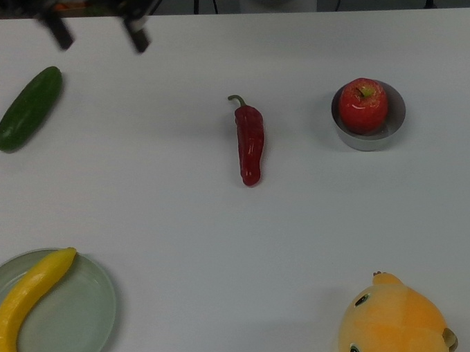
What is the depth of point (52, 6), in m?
0.622
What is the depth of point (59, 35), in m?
0.634
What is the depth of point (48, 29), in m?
0.627
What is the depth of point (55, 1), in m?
0.621
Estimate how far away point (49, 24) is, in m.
0.623
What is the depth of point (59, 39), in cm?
63.6
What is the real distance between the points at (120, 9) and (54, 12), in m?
0.094
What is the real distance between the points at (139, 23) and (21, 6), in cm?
12.2
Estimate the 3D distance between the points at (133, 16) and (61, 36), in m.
0.101
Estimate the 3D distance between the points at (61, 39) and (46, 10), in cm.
3.4
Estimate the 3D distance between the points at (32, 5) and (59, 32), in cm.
3.5
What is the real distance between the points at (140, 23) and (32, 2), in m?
0.114
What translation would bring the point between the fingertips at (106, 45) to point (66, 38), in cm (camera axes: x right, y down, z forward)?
-4.3, -0.8, 0.4
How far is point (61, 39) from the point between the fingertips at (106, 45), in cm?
4.6
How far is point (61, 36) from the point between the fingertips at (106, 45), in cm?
4.6
